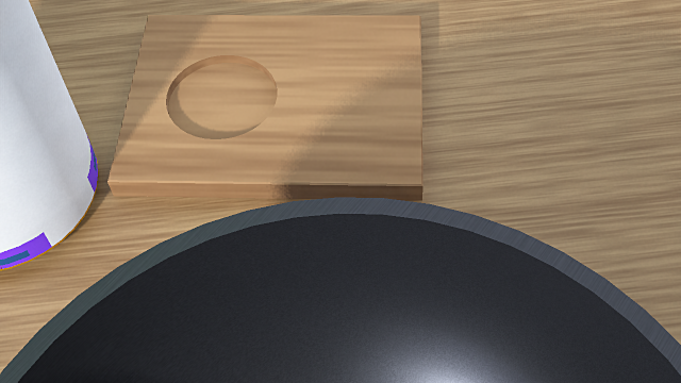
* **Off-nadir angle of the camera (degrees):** 35
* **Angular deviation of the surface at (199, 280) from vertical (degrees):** 7
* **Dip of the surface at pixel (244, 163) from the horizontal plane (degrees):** 0
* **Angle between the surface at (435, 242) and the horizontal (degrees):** 88
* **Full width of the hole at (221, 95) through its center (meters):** 0.04
